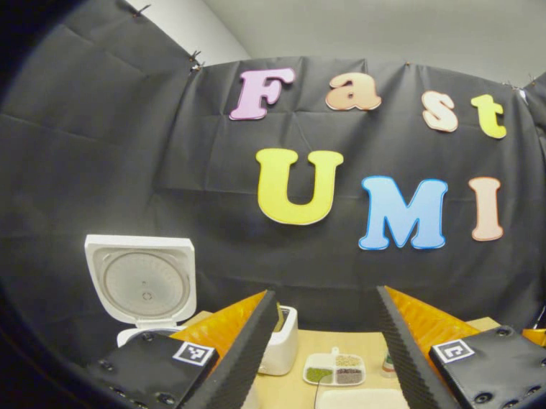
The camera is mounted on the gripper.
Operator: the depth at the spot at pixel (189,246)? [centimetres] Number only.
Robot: 50.1
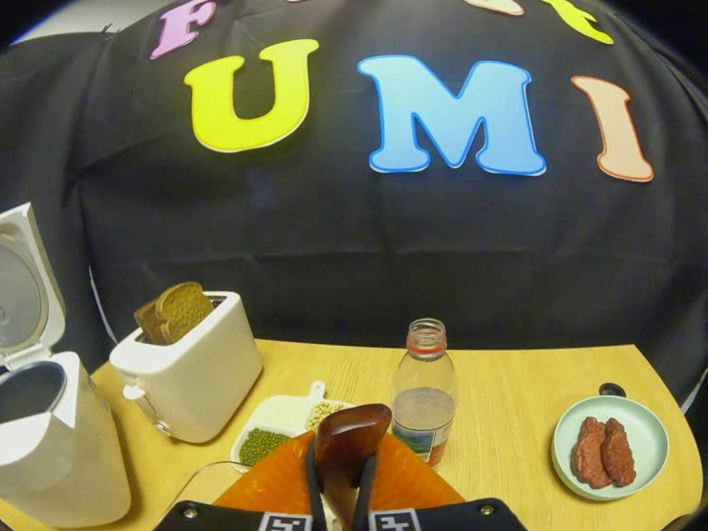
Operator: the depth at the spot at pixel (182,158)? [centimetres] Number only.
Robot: 60.5
